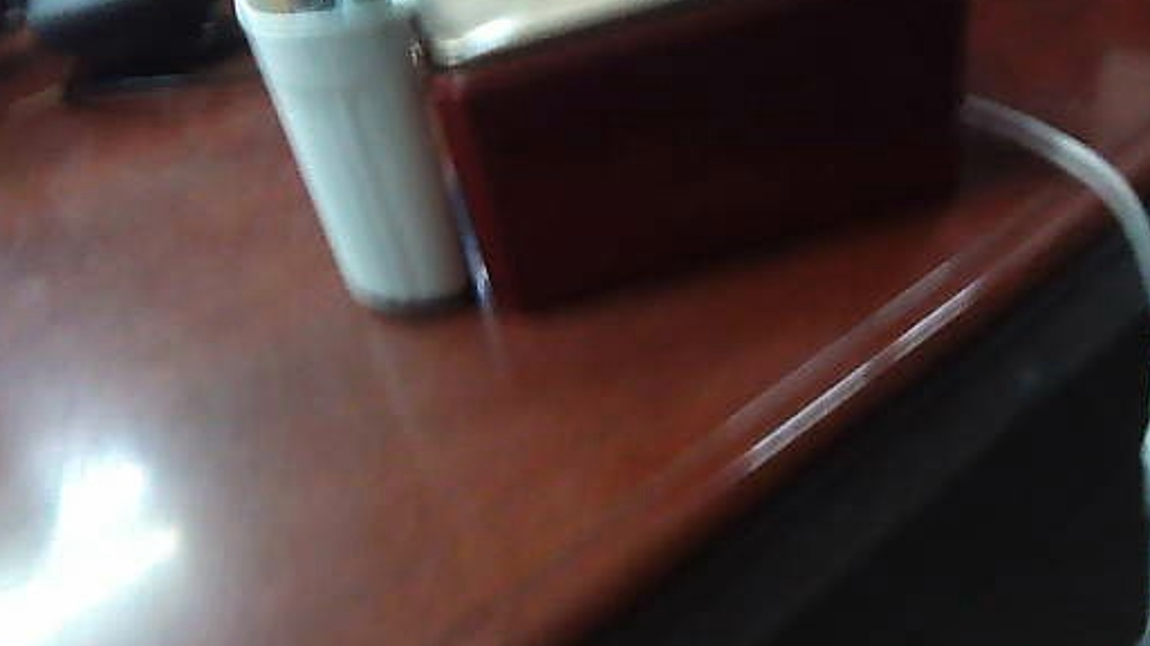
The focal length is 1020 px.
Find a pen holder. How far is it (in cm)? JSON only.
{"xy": [337, 70], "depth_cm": 27.7}
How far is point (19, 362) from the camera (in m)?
0.350
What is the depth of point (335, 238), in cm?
32.6
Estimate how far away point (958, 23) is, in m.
0.295
